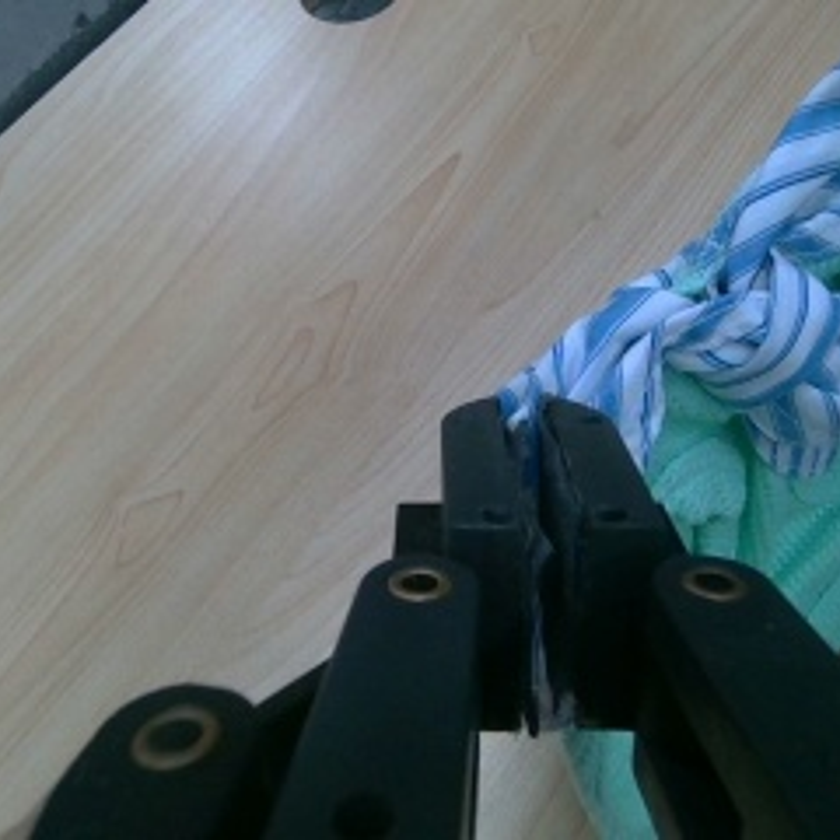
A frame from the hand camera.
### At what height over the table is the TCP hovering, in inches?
5.1 inches

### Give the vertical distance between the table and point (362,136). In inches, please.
0.0 inches

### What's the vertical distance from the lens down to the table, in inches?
9.3 inches

